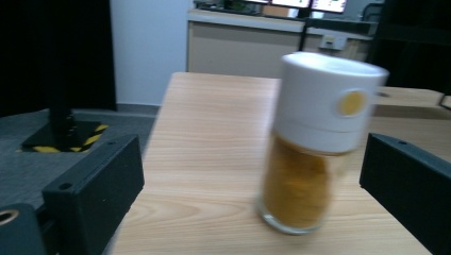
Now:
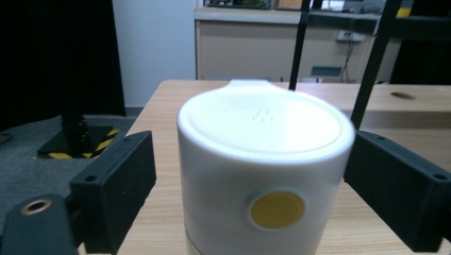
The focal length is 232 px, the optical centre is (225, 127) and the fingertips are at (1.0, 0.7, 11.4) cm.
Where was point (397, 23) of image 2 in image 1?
[389, 27]
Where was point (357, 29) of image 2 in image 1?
[358, 31]
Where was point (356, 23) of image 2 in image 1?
[357, 27]
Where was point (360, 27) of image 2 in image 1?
[359, 29]
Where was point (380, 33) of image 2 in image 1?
[377, 34]
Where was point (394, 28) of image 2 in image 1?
[387, 30]
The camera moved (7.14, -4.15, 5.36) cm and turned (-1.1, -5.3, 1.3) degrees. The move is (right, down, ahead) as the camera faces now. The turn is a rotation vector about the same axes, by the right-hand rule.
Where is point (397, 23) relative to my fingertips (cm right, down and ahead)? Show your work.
Same point in image 1: (389, 27)
Lens distortion: small
Without the rotation = (389, 27) rotated by (1.1, 5.3, -1.3) degrees = (423, 10)
Shift in x = 423 − 397 = 26 px
Pixels from centre = 423 − 225 = 198 px
Depth = (focal length × move right − pixels from centre × move ahead) ÷ shift = (232 × 7.14 − 198 × 5.36) ÷ 26 = (1656.48 − 1061.28) ÷ 26 = 595.2 ÷ 26 = 22.9 cm
Right of the camera ≈ 17.2 cm
Down from the camera ≈ -10.4 cm
From the fingertips = (right, down, depth) − fingertips = (17.2, -10.4, 22.9) − (1.0, 0.7, 11.4) = (16.2, -11.1, 11.5) cm
Between the fingers? no
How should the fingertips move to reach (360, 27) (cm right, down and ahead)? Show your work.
Same point in image 1: (359, 29)
Lens distortion: small
Without the rotation = (359, 29) rotated by (1.1, 5.3, -1.3) degrees = (388, 14)
Shift in x = 388 − 360 = 28 px
Pixels from centre = 388 − 225 = 163 px
Depth = (focal length × move right − pixels from centre × move ahead) ÷ shift = (232 × 7.14 − 163 × 5.36) ÷ 28 = (1656.48 − 873.68) ÷ 28 = 782.8 ÷ 28 = 28.0 cm
Right of the camera ≈ 16.4 cm
Down from the camera ≈ -12.4 cm
From the fingertips = (right, down, depth) − fingertips = (16.4, -12.4, 28.0) − (1.0, 0.7, 11.4) = (15.4, -13.1, 16.6) cm
Between the fingers? no
